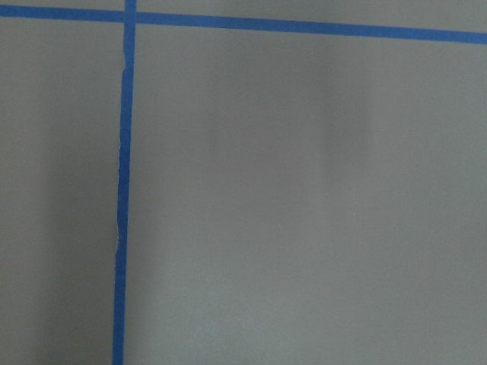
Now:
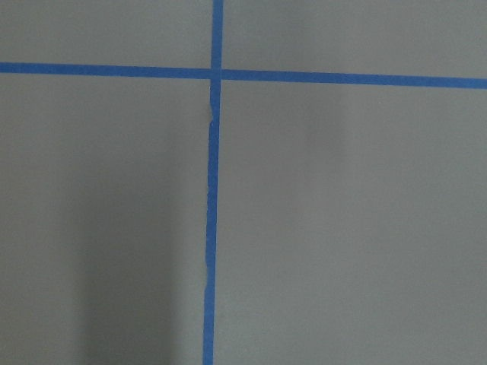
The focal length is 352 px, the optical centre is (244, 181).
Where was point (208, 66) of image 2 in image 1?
[122, 8]
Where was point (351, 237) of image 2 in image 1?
[276, 200]
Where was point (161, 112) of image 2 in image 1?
[69, 59]
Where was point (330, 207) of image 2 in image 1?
[254, 168]
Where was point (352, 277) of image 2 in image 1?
[276, 243]
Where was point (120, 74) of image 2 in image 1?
[25, 16]
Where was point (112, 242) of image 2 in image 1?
[16, 198]
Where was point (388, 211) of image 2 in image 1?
[317, 172]
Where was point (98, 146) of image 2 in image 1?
[1, 94]
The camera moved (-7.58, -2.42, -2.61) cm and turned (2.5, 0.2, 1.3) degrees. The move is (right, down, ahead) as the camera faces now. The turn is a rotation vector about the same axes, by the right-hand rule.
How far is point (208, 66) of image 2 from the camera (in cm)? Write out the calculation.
Same point in image 1: (122, 8)
Lens distortion: small
Without the rotation = (122, 8) rotated by (-2.5, -0.2, -1.3) degrees = (119, 29)
Disparity in x = 119 - 208 = -89 px
Pixels from centre = 119 - 244 = -125 px
Depth = (focal length * move right - pixels from centre * move ahead) / disparity = (352 * (-7.58) - (-125) * (-2.61)) / (-89) = (-2668.16 - 326.25) / (-89) = -2994.41 / (-89) = 33.6 cm
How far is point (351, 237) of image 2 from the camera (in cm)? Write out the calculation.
Same point in image 1: (276, 200)
Lens distortion: small
Without the rotation = (276, 200) rotated by (-2.5, -0.2, -1.3) degrees = (275, 215)
Disparity in x = 275 - 351 = -76 px
Pixels from centre = 275 - 244 = 31 px
Depth = (focal length * move right - pixels from centre * move ahead) / disparity = (352 * (-7.58) - 31 * (-2.61)) / (-76) = (-2668.16 - (-80.91)) / (-76) = -2587.25 / (-76) = 34.0 cm
